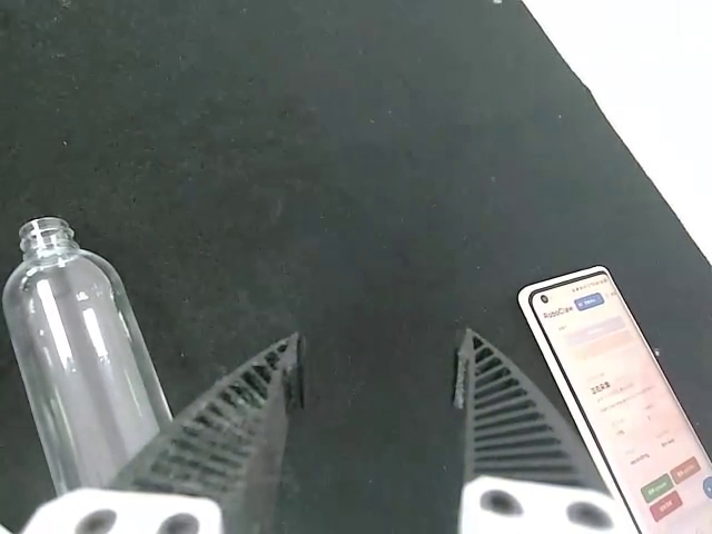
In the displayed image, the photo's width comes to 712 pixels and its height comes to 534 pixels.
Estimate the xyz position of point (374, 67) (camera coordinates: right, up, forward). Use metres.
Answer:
(0.016, 0.125, 0.323)

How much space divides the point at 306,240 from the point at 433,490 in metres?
0.14

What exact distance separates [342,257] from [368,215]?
31mm

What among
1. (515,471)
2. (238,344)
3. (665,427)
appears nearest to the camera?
(515,471)

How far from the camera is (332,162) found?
0.947 feet

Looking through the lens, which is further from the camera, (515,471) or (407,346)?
(407,346)

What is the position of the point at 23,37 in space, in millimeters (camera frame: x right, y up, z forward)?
(-167, 116, 258)

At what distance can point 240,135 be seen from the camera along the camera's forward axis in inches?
10.85

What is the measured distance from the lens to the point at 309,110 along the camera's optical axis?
0.30 metres

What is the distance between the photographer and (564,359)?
31.2 cm

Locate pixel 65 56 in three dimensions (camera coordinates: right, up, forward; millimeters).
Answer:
(-147, 107, 261)

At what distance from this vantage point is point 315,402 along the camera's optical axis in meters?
0.24

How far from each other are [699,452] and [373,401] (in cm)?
22.4

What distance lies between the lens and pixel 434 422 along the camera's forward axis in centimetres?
26.0

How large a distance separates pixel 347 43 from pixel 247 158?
112 mm

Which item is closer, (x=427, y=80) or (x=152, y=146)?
(x=152, y=146)

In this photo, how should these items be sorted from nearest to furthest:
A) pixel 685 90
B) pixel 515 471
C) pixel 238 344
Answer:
pixel 515 471
pixel 238 344
pixel 685 90

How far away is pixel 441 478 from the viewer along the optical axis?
9.93 inches

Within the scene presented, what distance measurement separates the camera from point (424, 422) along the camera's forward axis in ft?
0.85

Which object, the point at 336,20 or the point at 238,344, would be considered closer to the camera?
the point at 238,344

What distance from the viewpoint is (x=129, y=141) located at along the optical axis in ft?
0.84

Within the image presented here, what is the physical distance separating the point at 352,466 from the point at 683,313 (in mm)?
264

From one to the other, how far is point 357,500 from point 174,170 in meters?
0.18
